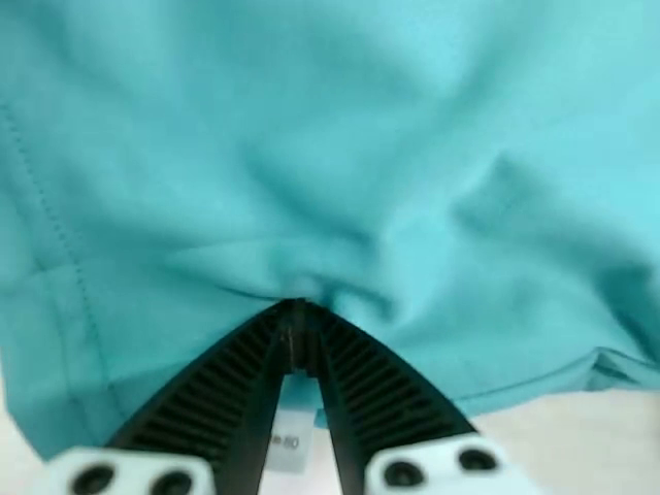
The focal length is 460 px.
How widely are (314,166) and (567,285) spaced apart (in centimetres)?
8.5

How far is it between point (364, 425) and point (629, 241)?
95 mm

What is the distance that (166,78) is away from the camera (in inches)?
4.41

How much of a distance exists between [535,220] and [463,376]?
0.164ft

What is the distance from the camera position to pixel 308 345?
11.8 cm

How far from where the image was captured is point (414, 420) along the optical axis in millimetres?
84

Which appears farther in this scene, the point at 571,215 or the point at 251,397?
the point at 571,215

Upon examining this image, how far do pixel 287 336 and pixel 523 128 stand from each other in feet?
0.27

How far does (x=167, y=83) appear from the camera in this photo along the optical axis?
0.369ft

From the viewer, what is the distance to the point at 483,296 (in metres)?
0.14

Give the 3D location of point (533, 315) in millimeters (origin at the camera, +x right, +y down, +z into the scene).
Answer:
(61, 20, 140)

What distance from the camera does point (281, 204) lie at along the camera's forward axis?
12.4 centimetres

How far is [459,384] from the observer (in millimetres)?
138

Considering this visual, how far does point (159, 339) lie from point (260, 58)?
80 mm

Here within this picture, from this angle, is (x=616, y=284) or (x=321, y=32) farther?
(x=616, y=284)

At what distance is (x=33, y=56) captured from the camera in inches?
4.28

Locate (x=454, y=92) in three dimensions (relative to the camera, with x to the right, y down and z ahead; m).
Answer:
(0.031, -0.039, 0.116)

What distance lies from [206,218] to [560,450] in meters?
0.13

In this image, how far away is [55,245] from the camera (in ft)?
0.41

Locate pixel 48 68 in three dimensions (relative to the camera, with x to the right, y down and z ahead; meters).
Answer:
(-0.066, -0.042, 0.110)

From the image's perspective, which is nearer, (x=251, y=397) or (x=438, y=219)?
(x=251, y=397)
